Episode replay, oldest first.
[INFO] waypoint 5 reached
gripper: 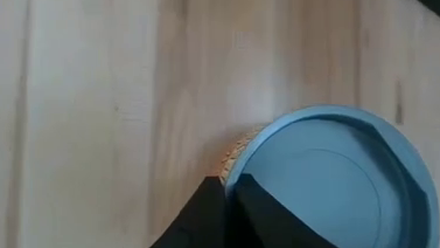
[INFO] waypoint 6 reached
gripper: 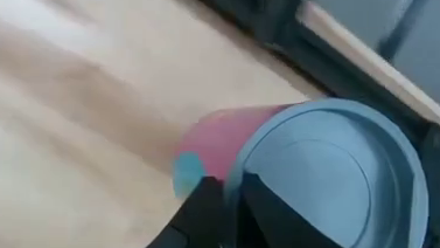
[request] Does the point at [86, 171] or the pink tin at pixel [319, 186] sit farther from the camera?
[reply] The point at [86, 171], by depth.
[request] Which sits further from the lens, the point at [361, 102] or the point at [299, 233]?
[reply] The farther one is the point at [361, 102].
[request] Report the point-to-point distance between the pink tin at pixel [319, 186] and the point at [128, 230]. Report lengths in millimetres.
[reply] Somewhere around 133 mm.
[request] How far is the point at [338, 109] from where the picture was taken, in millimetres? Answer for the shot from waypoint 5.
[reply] 116 mm, roughly.
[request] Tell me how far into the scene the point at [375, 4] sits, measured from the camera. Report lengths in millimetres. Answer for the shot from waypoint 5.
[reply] Close to 152 mm.
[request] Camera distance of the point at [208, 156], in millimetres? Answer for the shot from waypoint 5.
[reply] It's roughly 137 mm from the lens.
